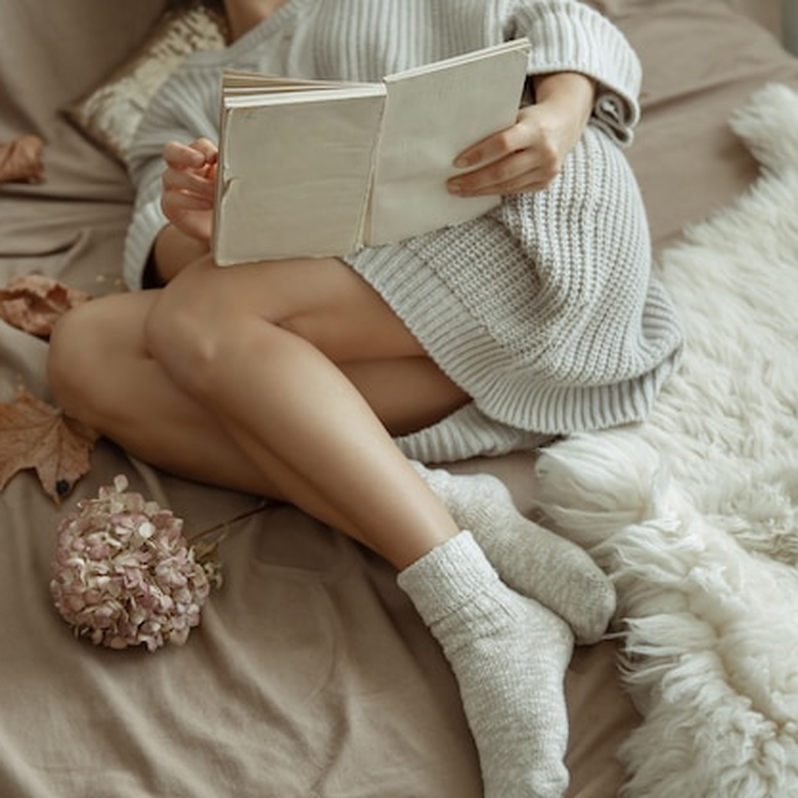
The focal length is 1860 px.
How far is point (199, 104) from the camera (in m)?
1.890
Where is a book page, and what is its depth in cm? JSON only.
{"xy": [439, 138], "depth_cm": 152.7}
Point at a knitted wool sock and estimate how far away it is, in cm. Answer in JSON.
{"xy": [529, 552], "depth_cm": 160.8}
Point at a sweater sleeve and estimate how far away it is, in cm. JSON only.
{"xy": [150, 163], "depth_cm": 192.5}
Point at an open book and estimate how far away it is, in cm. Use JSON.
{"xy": [353, 154], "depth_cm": 149.9}
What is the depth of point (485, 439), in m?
1.715
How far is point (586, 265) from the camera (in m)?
1.631
